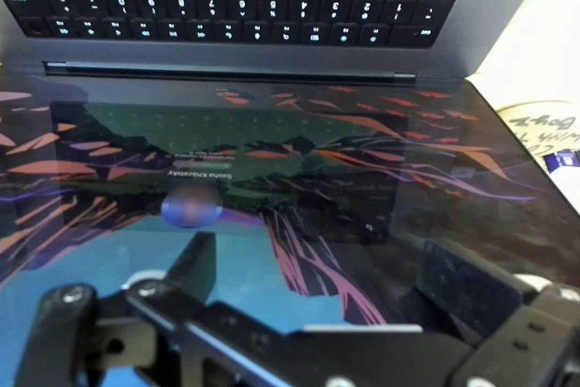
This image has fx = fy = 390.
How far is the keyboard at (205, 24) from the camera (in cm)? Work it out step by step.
Actual size ≈ 27.7 cm
Edges: (19, 24), (442, 24)
Size in pixels = 442 − 19 = 423 px
Depth = focal length × actual size ÷ size in pixels = 390 × 27.7 ÷ 423 = 25.5 cm
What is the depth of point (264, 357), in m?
0.078
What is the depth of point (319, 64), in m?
0.279
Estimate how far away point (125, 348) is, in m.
0.111
